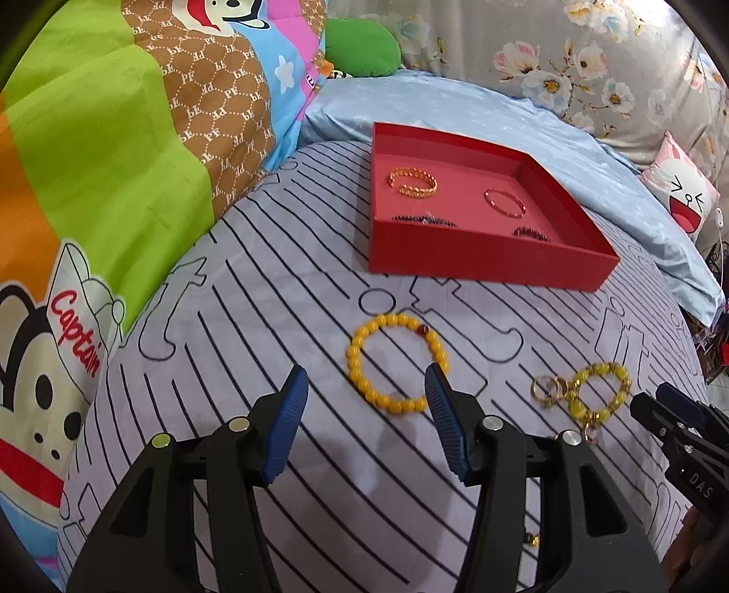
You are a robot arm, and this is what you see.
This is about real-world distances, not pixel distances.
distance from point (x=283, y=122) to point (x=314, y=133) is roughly 75 mm
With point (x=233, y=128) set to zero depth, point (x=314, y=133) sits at 166 mm.
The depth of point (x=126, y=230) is 159 mm.
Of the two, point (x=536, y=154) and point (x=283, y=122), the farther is point (x=536, y=154).
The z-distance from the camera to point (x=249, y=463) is 64 mm.
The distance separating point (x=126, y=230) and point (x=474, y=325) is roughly 279 mm.
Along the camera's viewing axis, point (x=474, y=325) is 187 mm out.
